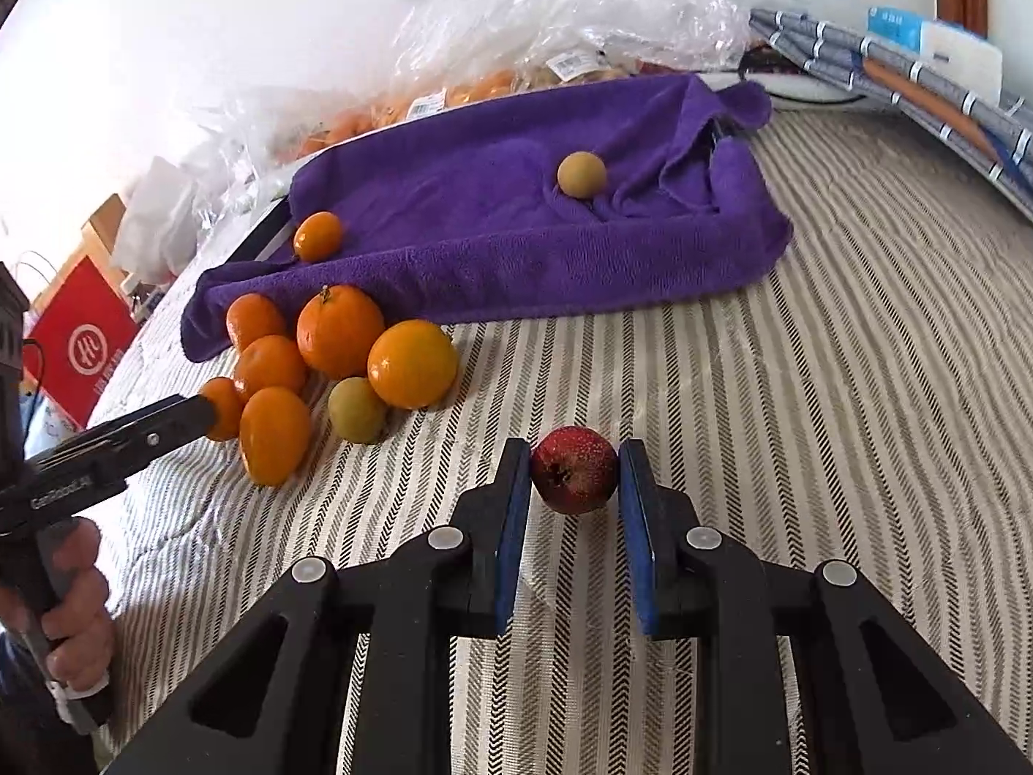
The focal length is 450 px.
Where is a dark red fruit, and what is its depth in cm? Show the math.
Location: (575, 462)
Opposite edges: (574, 426), (574, 514)
Size in the image = 514 - 426 = 88 px
True size ~ 2.3 cm
Depth = focal length * true size / size in the image = 450 * 2.3 / 88 = 11.8 cm
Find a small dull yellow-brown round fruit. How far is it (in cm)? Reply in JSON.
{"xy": [584, 171], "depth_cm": 22.2}
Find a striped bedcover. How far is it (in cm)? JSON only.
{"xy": [925, 402], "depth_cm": 12.1}
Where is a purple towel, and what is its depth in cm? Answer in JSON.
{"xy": [482, 184], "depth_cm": 28.0}
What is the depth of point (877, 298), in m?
0.16
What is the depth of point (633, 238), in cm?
15.9
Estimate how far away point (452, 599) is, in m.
0.07
